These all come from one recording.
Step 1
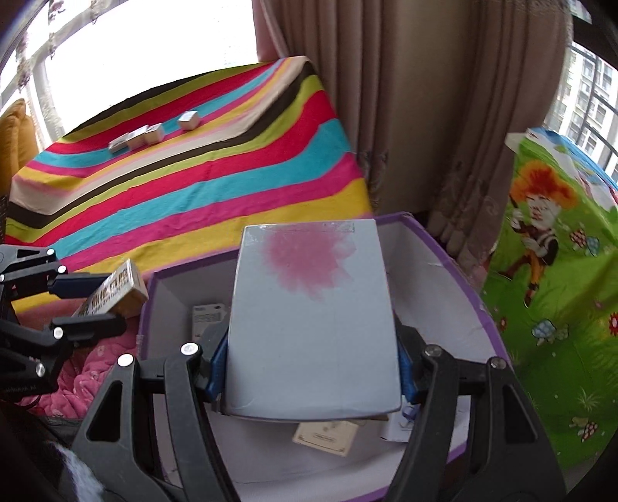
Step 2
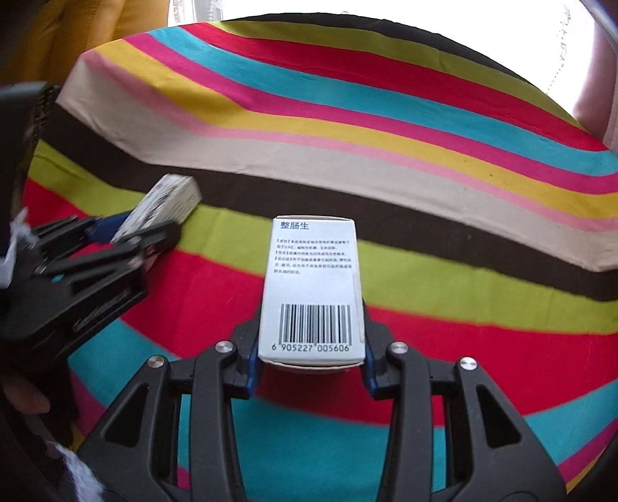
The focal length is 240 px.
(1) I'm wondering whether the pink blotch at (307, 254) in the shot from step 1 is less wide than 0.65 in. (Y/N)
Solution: N.
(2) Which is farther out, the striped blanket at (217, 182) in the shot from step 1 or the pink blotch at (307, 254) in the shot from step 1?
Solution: The striped blanket.
